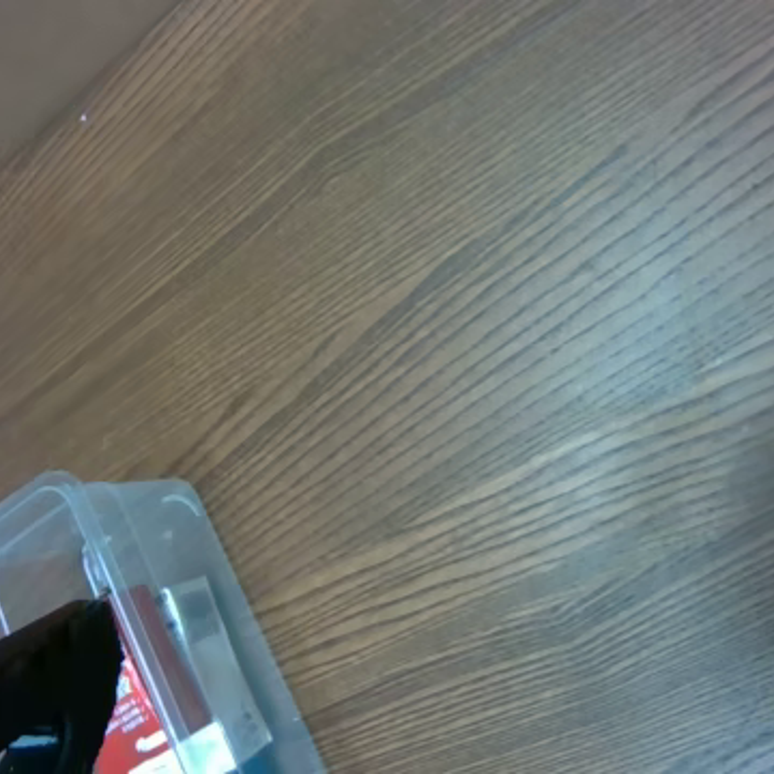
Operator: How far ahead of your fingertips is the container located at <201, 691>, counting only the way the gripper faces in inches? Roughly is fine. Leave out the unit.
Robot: 8
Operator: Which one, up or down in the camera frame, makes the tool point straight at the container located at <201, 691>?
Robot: down
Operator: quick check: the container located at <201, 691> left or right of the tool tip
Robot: left
